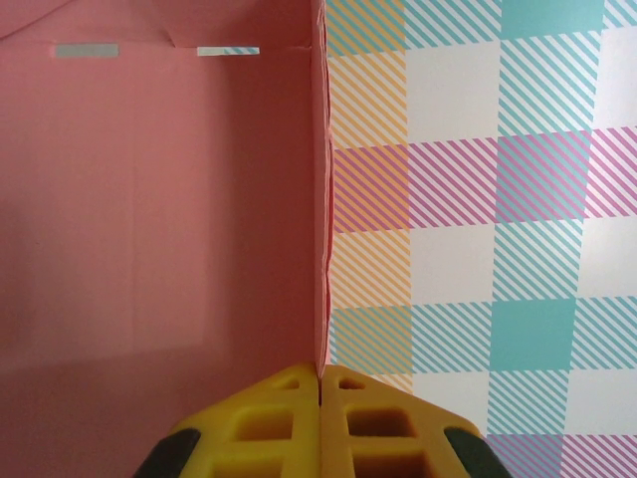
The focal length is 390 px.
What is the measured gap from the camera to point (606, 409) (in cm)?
43.8

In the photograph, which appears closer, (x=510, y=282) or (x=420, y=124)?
(x=420, y=124)

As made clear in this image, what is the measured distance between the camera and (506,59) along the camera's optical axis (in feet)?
1.161

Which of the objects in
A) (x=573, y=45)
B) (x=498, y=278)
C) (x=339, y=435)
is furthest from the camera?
(x=498, y=278)

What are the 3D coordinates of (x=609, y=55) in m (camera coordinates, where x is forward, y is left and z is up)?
(0.345, -0.263, 0.165)

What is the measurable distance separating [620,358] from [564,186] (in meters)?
0.205

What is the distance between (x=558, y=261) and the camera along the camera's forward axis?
39.9 centimetres

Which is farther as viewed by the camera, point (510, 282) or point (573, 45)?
point (510, 282)

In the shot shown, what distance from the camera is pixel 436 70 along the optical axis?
36.2 cm

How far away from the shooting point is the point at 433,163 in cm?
38.5

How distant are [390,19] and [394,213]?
181 mm

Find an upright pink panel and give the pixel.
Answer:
(159, 209)

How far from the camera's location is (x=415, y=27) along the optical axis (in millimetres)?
354

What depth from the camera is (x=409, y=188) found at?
1.290ft

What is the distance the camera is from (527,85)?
0.358 meters

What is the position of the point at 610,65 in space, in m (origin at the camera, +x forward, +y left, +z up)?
(0.347, -0.266, 0.157)

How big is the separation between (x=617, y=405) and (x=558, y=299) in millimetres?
151

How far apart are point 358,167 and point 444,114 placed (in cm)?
9.5
